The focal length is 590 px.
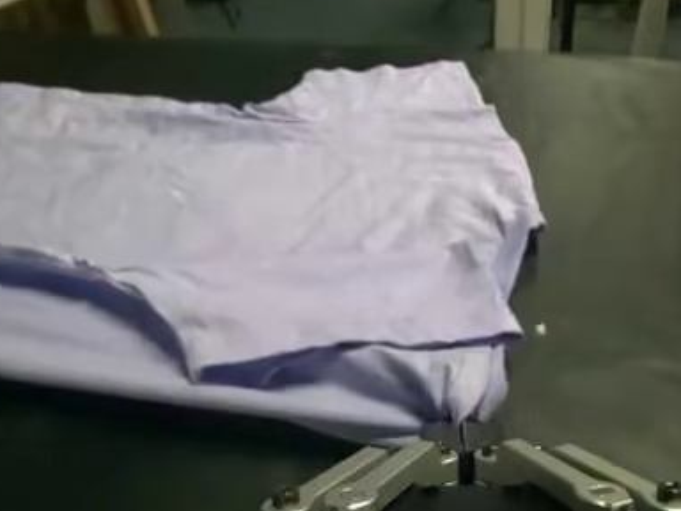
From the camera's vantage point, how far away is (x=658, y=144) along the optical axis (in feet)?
1.354

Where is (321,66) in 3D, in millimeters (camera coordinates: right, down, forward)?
(-16, -181, 582)

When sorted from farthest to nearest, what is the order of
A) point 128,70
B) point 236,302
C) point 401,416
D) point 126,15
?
1. point 126,15
2. point 128,70
3. point 236,302
4. point 401,416

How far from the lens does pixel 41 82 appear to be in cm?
61.1

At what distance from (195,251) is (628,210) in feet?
0.867

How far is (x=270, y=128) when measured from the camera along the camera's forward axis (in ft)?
1.460

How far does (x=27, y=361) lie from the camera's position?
297 mm

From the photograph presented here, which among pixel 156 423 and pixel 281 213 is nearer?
pixel 156 423

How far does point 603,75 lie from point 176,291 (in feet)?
1.402

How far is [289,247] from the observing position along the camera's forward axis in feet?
1.034

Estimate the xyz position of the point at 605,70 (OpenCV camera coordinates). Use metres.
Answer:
(0.246, -0.173, 0.522)

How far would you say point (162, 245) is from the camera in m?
0.338

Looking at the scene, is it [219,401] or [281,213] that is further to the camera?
[281,213]

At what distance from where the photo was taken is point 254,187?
0.373 metres

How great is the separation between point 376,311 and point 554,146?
23.8cm

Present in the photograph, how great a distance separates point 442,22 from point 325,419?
3.204m

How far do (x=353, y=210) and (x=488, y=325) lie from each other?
11.2 centimetres

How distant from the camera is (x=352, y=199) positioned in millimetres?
344

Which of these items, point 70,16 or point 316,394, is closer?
point 316,394

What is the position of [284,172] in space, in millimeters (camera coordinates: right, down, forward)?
(-34, -52, 382)

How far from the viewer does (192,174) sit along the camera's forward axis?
39.8cm

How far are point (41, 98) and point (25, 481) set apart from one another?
1.323ft

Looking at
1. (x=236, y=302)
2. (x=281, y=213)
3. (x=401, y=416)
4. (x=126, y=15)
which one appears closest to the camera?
(x=401, y=416)
